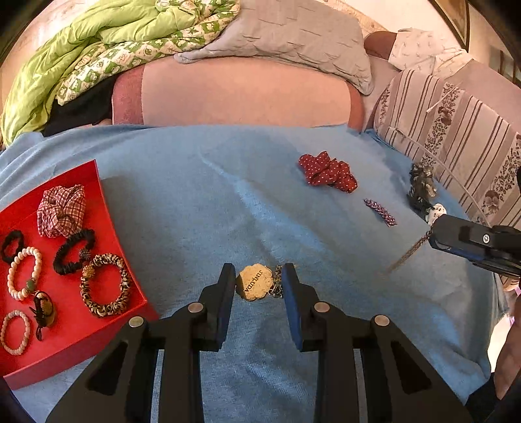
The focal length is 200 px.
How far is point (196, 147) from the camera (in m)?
0.330
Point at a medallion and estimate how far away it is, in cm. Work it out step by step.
Position in the image: (255, 281)
Edge pixels: (251, 265), (259, 299)
Size in the image = √((259 − 251)² + (299 − 265)²) = 35 px
True size ≈ 2.4 cm
Distance from the camera = focal length × true size ÷ size in the image = 200 × 2.4 ÷ 35 = 13.7 cm
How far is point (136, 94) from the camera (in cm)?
35.4
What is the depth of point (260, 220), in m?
0.226
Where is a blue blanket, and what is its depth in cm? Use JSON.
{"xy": [202, 202], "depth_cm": 23.2}
